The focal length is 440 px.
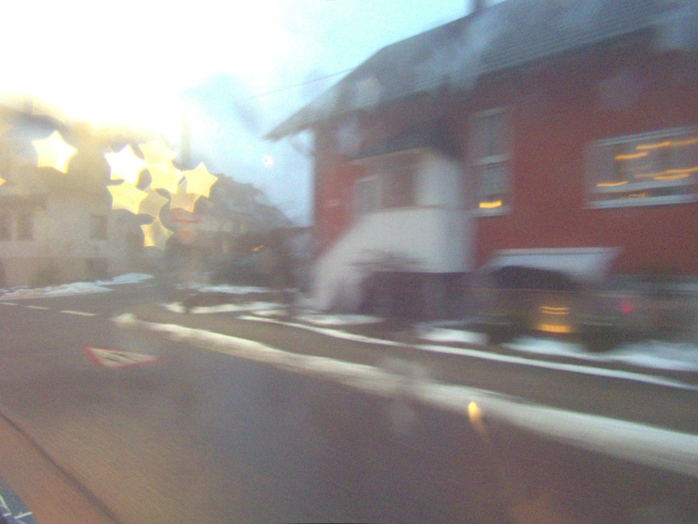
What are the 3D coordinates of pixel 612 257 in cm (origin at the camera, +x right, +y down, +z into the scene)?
(479, -8, 810)

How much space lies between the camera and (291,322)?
9.48m

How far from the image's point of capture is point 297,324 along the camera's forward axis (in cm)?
938

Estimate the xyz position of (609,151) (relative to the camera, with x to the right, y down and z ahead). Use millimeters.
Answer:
(4832, -1990, 8265)

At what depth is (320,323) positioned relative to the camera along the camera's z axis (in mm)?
9082

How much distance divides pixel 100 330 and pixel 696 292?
35.7 feet

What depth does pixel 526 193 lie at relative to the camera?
357 inches

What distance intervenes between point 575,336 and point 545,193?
3.03 m

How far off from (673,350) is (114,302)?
15514mm

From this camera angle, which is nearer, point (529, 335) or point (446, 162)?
point (529, 335)

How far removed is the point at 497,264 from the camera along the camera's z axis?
8.80 meters

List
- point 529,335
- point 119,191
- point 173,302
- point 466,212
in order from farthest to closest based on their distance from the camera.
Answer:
point 119,191, point 173,302, point 466,212, point 529,335

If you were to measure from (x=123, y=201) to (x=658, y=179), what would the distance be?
1043 inches

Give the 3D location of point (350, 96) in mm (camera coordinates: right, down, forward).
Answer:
(2, -460, 1243)

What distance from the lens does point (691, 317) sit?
243 inches

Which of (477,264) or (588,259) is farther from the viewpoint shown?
(477,264)

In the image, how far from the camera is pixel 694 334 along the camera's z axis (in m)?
6.04

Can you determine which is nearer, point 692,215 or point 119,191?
point 692,215

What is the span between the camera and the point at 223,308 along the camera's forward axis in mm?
11913

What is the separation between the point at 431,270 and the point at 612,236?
331cm

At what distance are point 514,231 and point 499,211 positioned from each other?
20.5 inches

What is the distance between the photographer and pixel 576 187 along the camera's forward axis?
853cm

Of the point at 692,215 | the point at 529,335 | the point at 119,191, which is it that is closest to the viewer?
the point at 529,335
